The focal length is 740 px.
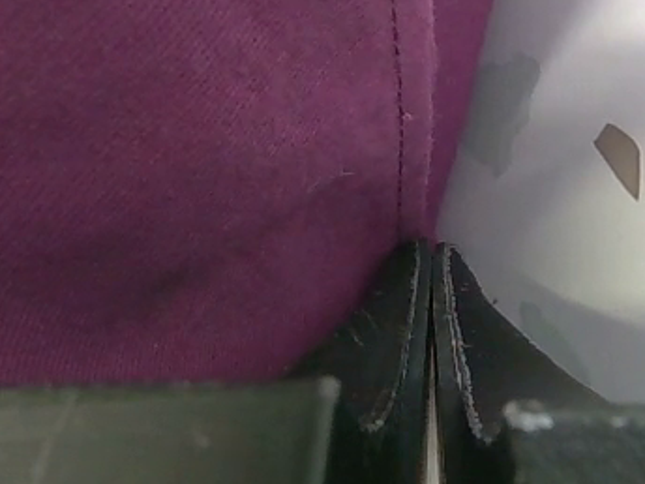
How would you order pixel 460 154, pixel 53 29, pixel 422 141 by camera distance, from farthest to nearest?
pixel 460 154
pixel 422 141
pixel 53 29

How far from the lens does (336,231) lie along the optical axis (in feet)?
0.400

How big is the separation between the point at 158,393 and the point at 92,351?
0.231ft

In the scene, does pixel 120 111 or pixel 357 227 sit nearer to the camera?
pixel 120 111

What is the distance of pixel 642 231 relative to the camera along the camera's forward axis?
0.369ft

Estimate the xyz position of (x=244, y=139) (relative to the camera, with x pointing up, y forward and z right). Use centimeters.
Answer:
(1.3, 9.5, -1.0)

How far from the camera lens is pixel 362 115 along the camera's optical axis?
4.27 inches

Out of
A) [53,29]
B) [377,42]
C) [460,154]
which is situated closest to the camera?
[53,29]

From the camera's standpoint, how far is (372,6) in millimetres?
96

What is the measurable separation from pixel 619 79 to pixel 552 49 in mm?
17

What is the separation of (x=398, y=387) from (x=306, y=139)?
4.0 cm

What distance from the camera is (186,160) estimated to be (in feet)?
0.300

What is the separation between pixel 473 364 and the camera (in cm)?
8.5

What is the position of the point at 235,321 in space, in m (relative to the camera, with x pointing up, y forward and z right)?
(-0.012, 0.116, -0.013)

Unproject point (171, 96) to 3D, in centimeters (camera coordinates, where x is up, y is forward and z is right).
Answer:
(1.6, 8.5, -1.7)

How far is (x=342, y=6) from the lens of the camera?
9.4 cm

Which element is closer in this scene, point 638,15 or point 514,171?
point 638,15

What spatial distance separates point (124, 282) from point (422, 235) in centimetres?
6.2

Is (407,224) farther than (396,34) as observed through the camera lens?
Yes

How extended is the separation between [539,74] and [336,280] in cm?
5.3

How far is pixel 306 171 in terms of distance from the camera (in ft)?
0.352

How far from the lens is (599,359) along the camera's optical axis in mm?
122

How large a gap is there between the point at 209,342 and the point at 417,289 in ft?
0.105
